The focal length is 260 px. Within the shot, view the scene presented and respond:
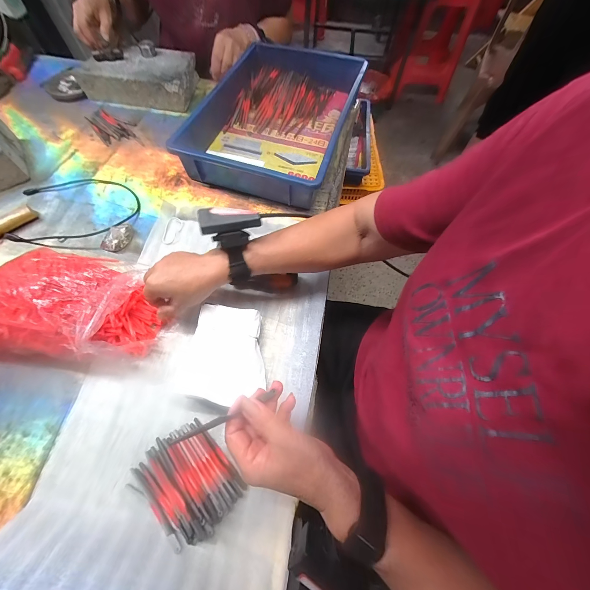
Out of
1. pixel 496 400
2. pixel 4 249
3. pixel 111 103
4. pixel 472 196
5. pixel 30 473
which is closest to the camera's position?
pixel 496 400

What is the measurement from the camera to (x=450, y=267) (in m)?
0.227

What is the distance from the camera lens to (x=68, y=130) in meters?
0.592

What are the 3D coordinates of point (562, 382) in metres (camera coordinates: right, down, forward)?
(0.150, 0.049, 0.146)

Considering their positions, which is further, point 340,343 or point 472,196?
point 340,343

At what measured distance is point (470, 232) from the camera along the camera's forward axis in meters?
0.210

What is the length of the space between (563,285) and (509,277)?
0.098ft

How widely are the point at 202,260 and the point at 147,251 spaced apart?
0.190m

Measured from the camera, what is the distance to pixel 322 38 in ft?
6.955

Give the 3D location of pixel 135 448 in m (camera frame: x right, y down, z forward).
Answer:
(-0.198, 0.191, 0.323)

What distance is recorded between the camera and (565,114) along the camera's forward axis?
6.25 inches

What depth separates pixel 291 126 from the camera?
0.600 m

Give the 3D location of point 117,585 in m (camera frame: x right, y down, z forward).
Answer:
(-0.169, 0.276, 0.247)

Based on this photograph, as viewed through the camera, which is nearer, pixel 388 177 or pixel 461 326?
pixel 461 326

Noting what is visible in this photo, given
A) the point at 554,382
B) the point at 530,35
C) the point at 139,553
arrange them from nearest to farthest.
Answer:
the point at 554,382
the point at 139,553
the point at 530,35

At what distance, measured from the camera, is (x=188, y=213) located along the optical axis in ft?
1.576

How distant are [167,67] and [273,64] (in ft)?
0.866

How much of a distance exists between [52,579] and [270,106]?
0.817 metres

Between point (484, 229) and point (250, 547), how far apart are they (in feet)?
1.284

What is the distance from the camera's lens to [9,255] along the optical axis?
43.8cm

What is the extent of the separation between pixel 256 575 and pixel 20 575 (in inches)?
8.60

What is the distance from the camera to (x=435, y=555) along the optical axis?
0.208 metres

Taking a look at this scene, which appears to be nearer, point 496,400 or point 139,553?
point 496,400
